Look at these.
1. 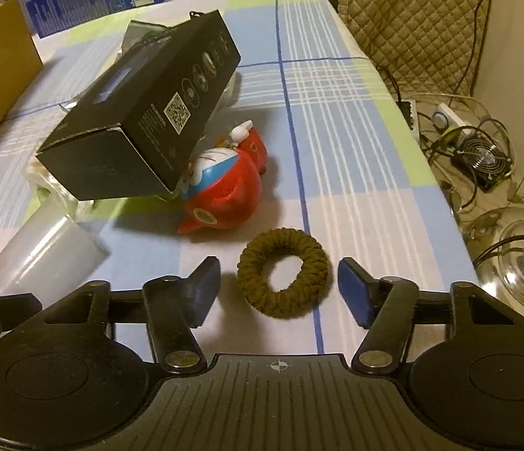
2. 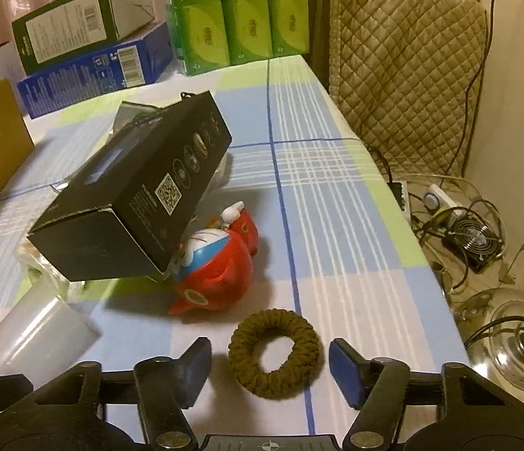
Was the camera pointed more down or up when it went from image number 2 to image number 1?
Down

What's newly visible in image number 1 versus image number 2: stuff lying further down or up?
Down

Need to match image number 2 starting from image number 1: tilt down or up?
Up

